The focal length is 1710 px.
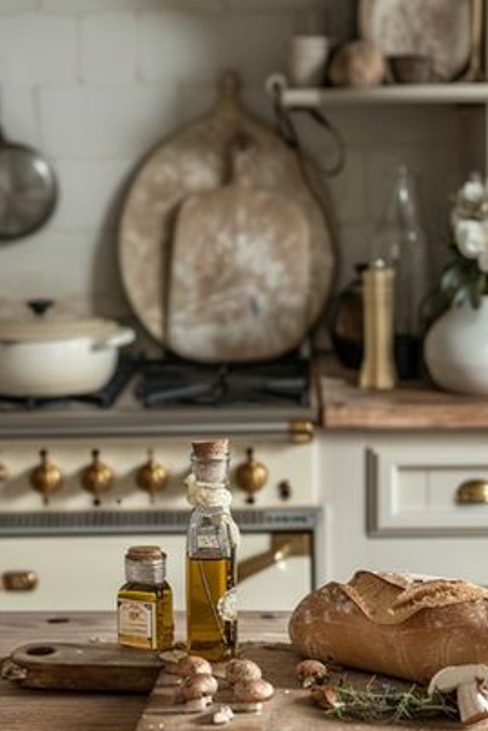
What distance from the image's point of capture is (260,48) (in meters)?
3.89

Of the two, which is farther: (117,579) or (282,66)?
(282,66)

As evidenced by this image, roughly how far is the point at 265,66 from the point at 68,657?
7.41 ft

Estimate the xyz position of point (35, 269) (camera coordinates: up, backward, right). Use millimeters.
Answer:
(222, -3949, -481)

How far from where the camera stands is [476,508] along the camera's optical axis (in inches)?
128

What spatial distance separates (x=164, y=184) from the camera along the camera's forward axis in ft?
12.7

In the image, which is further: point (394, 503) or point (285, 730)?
point (394, 503)

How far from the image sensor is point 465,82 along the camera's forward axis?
3505 millimetres

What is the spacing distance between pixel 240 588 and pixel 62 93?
1306 millimetres

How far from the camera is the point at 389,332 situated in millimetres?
3468

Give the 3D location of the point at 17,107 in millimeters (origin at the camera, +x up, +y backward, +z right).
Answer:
(585, -3899, -516)

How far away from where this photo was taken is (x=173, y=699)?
170 cm

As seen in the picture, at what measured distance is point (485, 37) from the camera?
139 inches

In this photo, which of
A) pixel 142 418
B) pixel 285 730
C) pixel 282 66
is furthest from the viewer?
pixel 282 66

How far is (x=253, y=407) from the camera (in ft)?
10.7

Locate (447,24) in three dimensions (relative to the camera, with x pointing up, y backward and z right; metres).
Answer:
(0.71, -3.60, 0.42)

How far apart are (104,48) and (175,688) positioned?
7.92 ft

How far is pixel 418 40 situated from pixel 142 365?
3.02 ft

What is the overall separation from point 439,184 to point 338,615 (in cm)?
226

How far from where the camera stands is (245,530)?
3265 mm

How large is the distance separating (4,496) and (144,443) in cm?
29

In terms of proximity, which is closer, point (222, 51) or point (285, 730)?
point (285, 730)

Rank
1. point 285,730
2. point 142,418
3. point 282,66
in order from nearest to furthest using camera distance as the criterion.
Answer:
point 285,730 → point 142,418 → point 282,66
